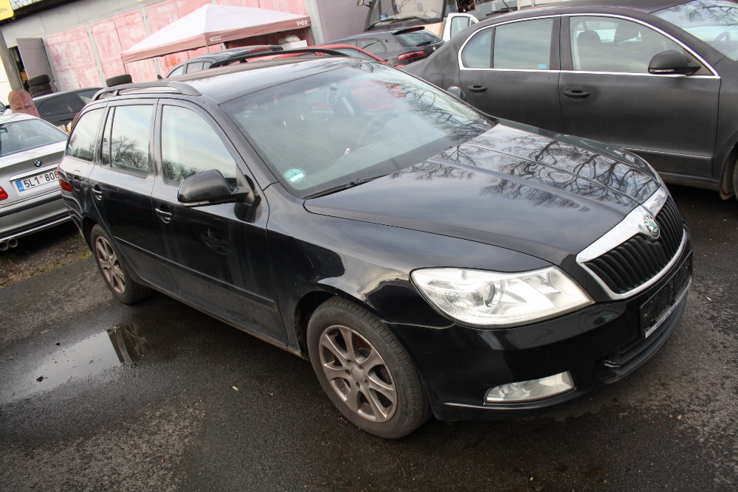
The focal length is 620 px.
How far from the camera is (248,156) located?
3234 mm

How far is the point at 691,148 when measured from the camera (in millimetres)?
4656

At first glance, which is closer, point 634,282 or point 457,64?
point 634,282

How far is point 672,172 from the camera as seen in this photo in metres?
4.79

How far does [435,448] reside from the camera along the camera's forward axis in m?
2.88

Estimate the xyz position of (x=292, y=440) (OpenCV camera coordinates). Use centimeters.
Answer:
(-38, 98, 312)

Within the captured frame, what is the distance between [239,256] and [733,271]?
3046 mm

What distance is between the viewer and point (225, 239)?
11.1ft

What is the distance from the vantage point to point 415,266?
254 cm

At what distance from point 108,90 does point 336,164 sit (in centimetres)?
242

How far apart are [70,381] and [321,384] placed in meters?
2.02

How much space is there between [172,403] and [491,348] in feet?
6.95

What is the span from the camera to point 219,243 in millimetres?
3439

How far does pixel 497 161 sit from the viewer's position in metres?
3.23

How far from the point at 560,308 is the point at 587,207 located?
1.77ft

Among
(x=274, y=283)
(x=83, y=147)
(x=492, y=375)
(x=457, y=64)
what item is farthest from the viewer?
(x=457, y=64)

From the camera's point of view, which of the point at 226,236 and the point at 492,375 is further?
the point at 226,236

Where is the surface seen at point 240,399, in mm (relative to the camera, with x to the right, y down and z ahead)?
(-732, 878, 3555)

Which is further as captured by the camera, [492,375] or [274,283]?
[274,283]

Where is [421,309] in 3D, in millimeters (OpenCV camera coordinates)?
(210, 256, 2508)

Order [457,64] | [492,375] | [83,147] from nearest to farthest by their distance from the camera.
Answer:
[492,375] < [83,147] < [457,64]

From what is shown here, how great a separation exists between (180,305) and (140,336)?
1.62 ft

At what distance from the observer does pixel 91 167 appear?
471 centimetres
